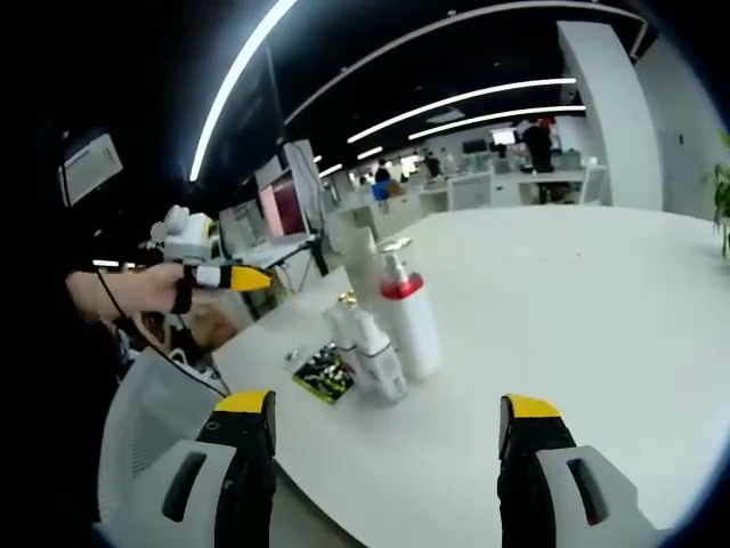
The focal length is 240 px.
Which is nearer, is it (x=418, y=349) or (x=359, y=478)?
(x=359, y=478)

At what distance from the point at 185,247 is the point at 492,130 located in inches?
222.62

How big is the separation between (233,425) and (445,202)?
2.683 m

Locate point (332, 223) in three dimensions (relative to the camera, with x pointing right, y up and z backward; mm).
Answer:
(-756, 977, -3814)

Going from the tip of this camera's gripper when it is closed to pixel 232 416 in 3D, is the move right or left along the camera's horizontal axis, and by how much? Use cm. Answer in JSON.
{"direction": "left", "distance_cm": 7.2}

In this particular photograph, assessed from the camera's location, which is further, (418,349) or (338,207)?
(338,207)

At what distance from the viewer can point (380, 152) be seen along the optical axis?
4659 mm

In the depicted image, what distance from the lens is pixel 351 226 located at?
12.550 feet

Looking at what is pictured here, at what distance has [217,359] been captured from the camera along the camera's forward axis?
46.2 cm

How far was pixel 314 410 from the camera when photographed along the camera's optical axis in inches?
10.53

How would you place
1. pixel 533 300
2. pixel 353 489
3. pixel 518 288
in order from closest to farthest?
1. pixel 353 489
2. pixel 533 300
3. pixel 518 288

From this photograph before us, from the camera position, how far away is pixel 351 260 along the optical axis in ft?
0.858

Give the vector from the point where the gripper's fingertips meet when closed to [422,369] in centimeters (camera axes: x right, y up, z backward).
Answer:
(3.8, -4.2, -12.9)

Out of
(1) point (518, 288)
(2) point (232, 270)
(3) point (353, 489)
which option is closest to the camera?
(3) point (353, 489)

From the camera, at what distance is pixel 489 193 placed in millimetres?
1787

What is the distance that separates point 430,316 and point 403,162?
5.184m

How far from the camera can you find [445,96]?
11.806 feet

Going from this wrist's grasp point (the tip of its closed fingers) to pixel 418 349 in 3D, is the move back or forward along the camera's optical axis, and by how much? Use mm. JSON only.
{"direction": "forward", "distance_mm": 117}

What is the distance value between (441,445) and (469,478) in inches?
1.82

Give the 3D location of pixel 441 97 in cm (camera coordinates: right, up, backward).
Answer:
(126.5, 370.3, -363.5)

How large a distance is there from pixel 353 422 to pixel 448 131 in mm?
5550

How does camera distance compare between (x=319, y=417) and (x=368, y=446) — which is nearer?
(x=368, y=446)

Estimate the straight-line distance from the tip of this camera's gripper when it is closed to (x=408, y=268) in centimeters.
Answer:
12.3

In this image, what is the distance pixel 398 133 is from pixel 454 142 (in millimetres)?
1230

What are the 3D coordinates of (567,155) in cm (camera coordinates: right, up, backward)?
(274.6, 184.8, -231.3)

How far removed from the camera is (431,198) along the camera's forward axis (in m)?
2.521

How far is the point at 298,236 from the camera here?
777mm
